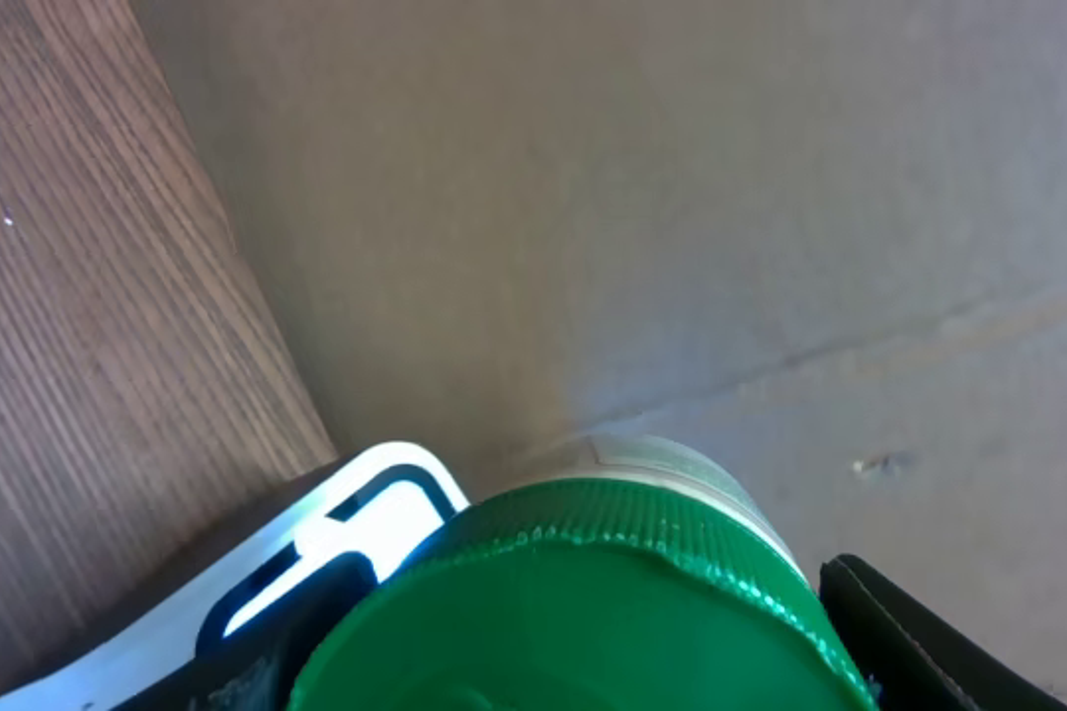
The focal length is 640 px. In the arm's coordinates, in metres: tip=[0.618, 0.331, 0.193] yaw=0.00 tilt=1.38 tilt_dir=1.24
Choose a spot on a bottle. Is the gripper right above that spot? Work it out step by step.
Bottle: at (574, 595)
Where the gripper would land: left of the image
Error right in the image ≈ -0.027 m (measured in the arm's xy plane; from this camera angle, the point appears right of the landing spot)
Error up in the image ≈ -0.013 m
Image right, in the arm's axes = (cos(yaw), sin(yaw)) = (cos(0.00), sin(0.00)) = (1.000, 0.000)
Image up, in the arm's axes = (-sin(yaw), cos(yaw)) = (0.000, 1.000)
Move = error right × image right + error up × image up = -0.027 × (1.000, 0.000) + (-0.013) × (0.000, 1.000) = (-0.027, -0.013) m
Goal = tip + move = (0.618, 0.331) + (-0.027, -0.013) = (0.591, 0.318) m
Distance to move = √((-0.027)² + (-0.013)²) = 0.030 m
Lined up (within 0.02 m)? 0.030 ≥ 0.02, so no
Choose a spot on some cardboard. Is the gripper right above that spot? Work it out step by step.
Cardboard: at (769, 198)
Where the gripper would land: left of the image
Error right in the image ≈ 0.053 m
Error up in the image ≈ 0.149 m
Image right, in the arm's axes = (cos(yaw), sin(yaw)) = (cos(0.00), sin(0.00)) = (1.000, 0.000)
Image up, in the arm's axes = (-sin(yaw), cos(yaw)) = (0.000, 1.000)
Move = error right × image right + error up × image up = 0.053 × (1.000, 0.000) + 0.149 × (0.000, 1.000) = (0.053, 0.149) m
Goal = tip + move = (0.618, 0.331) + (0.053, 0.149) = (0.671, 0.480) m
Distance to move = √(0.053² + 0.149²) = 0.158 m
Lined up (within 0.02 m)? 0.158 ≥ 0.02, so no
